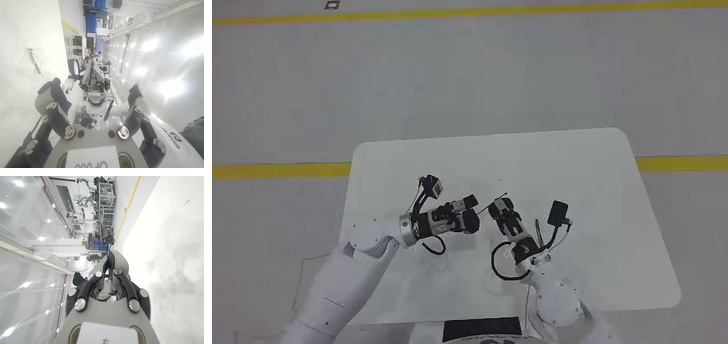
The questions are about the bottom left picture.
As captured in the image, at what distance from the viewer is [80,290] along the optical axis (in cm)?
7.5

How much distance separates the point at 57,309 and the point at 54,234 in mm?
5827

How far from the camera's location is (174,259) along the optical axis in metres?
0.224

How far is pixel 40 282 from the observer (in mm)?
4435

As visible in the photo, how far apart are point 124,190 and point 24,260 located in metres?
5.702

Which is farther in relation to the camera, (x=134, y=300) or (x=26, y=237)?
(x=26, y=237)

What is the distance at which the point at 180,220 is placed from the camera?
21.0 cm

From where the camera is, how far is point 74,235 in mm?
7160

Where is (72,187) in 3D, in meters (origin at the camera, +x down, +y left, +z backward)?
(-4.689, 2.481, -4.932)

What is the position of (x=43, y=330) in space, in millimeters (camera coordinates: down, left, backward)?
(4518, 3793, -4139)

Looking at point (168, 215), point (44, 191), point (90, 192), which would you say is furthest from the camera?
point (44, 191)

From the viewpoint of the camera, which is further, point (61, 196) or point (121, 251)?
point (61, 196)

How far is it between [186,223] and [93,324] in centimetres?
30.0

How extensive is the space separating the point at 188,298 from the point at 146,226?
0.312 meters

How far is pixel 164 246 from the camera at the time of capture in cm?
25.9

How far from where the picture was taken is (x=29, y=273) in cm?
388.3

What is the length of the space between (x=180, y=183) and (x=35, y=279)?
242.97 inches

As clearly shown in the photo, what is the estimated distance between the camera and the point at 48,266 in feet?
16.768

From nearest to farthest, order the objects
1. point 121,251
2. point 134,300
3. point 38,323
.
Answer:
point 134,300
point 121,251
point 38,323

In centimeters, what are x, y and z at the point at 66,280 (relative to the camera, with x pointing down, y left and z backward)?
(249.4, 398.8, -678.0)

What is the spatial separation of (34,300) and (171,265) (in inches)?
244.63

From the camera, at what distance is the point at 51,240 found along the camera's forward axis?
17.695 feet

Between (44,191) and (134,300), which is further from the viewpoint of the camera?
(44,191)
